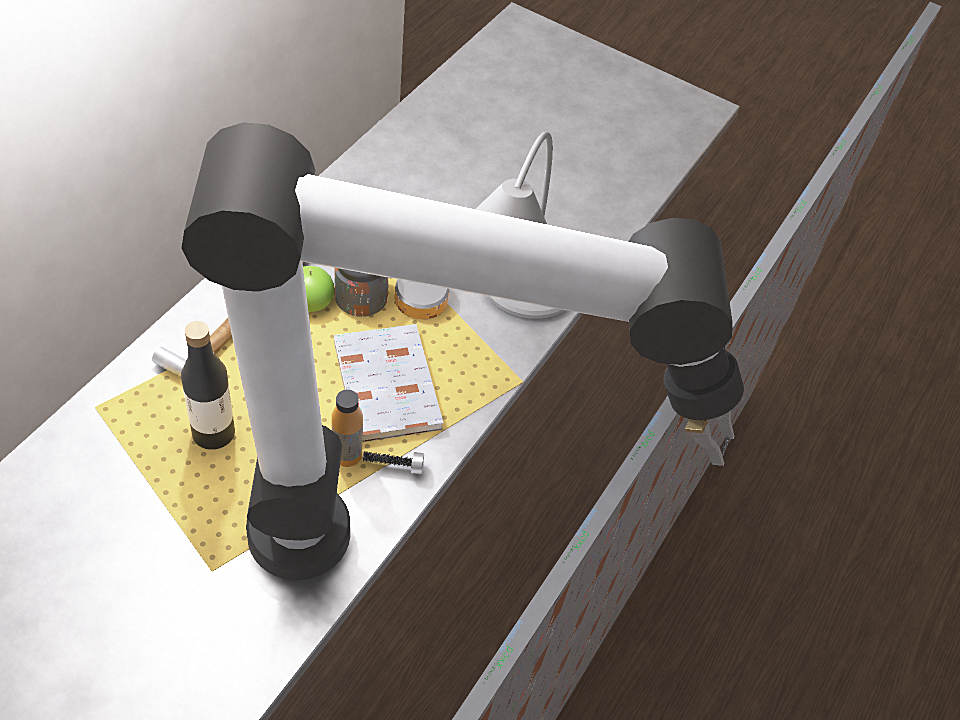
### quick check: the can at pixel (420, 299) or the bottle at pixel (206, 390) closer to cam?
the bottle

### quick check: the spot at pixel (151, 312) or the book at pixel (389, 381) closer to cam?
the book at pixel (389, 381)

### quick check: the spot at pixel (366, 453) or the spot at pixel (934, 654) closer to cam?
the spot at pixel (366, 453)

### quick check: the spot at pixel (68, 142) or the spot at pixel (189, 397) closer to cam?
the spot at pixel (189, 397)

